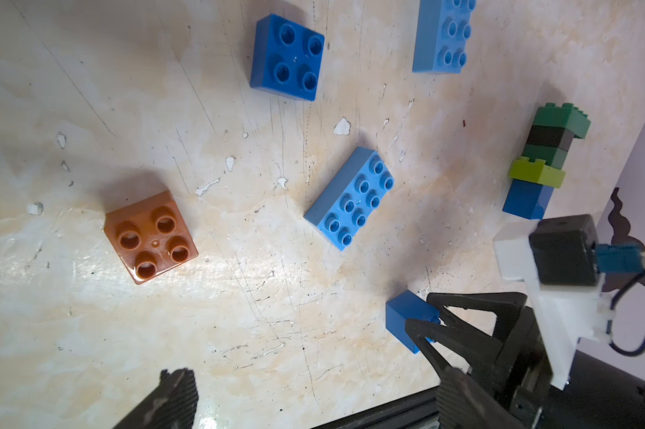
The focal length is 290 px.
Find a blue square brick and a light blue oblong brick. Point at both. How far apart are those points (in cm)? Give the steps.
Blue square brick: pixel (286, 57), depth ≈ 14.7 cm
Light blue oblong brick: pixel (351, 197), depth ≈ 19.8 cm
Difference in the image plane ≈ 7.3 cm
Depth difference = 19.8 - 14.7 = 5.1 cm
Total distance = sqrt(difference in the image plane^2 + depth difference^2) = sqrt(7.3^2 + 5.1^2) = 8.9 cm
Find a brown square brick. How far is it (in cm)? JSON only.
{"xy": [150, 239], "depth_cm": 14.0}
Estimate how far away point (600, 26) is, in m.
0.347
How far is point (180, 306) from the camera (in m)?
0.178
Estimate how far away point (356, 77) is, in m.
0.194
